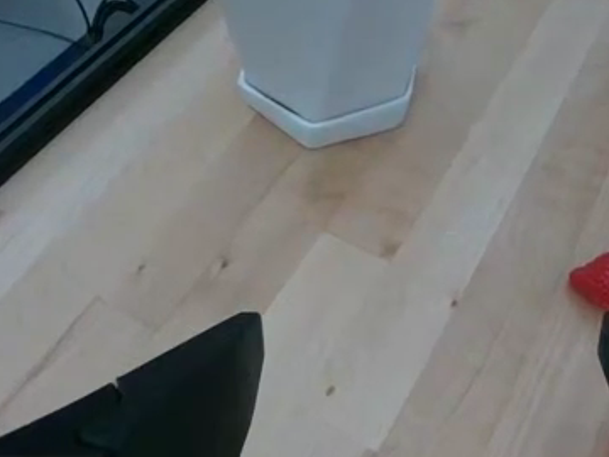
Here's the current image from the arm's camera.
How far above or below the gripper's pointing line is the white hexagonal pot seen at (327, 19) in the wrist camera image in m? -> Up: 0.069 m.
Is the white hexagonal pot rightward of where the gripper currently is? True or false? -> False.
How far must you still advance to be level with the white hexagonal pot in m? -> 0.208 m.
